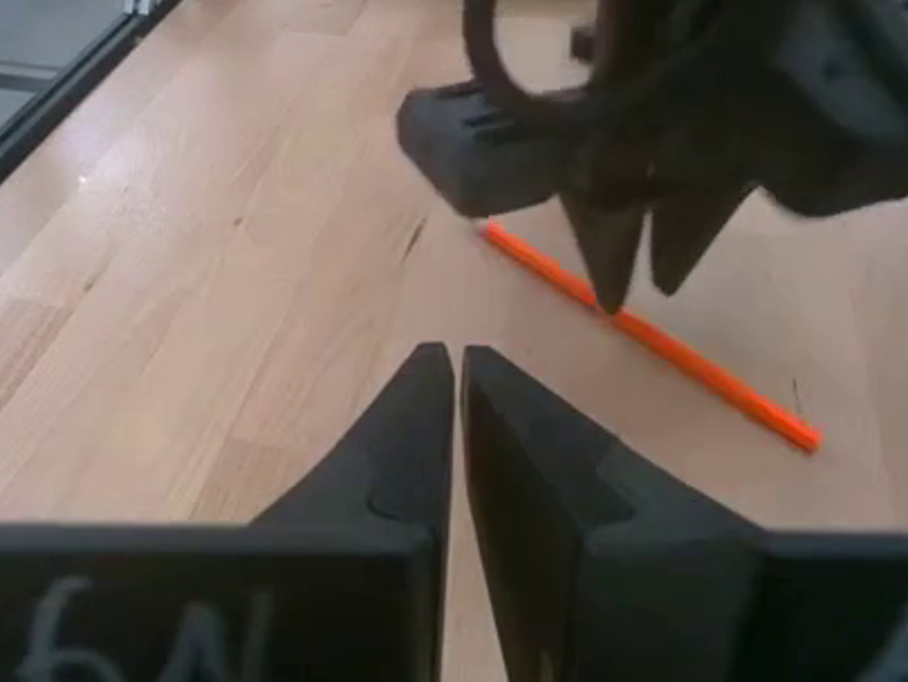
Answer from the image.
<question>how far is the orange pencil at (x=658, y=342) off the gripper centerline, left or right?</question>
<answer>Right 10.1 cm.</answer>
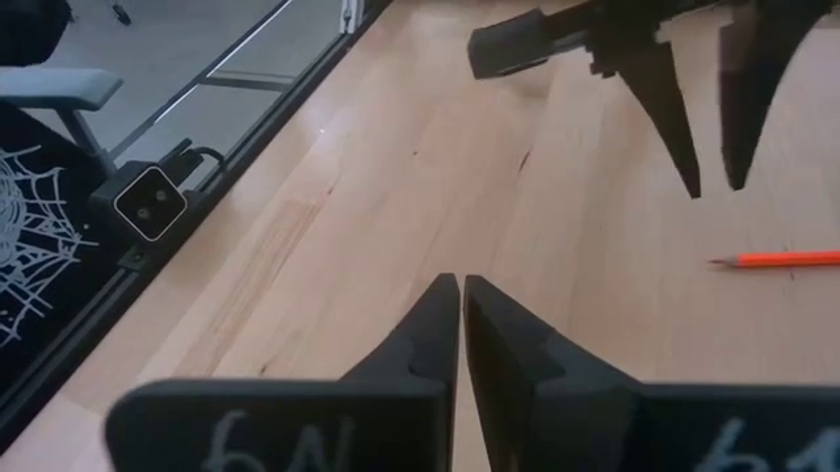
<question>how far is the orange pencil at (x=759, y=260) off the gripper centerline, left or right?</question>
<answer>Right 18.6 cm.</answer>
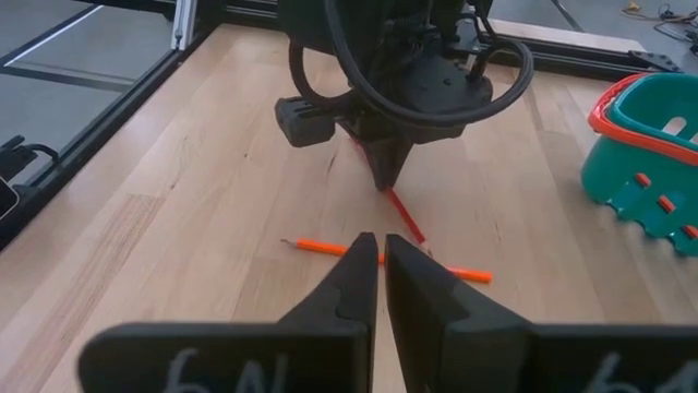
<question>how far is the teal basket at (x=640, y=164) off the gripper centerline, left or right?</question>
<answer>Right 24.5 cm.</answer>
